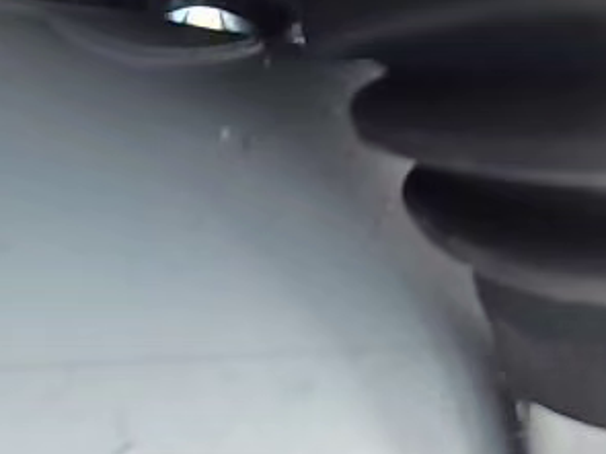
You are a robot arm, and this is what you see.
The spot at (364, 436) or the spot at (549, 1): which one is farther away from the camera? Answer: The spot at (364, 436)
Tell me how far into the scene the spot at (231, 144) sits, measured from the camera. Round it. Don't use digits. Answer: Eight centimetres
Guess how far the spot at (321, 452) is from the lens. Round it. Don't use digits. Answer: Eight centimetres
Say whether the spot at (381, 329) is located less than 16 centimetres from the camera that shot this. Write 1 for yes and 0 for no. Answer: 1
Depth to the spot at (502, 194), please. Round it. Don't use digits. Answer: Six centimetres
